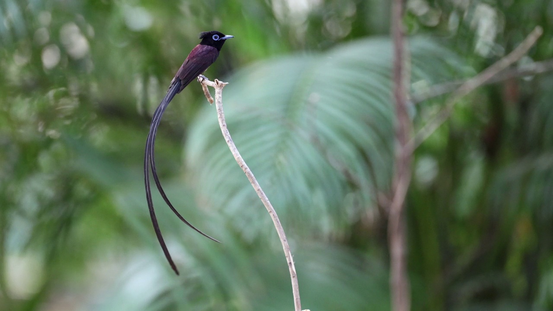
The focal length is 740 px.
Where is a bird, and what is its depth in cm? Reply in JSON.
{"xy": [175, 87], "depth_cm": 89.1}
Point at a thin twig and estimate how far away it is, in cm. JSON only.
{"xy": [474, 84], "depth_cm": 183.8}
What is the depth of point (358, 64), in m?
2.345
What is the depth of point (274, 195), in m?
1.990
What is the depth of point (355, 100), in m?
2.251
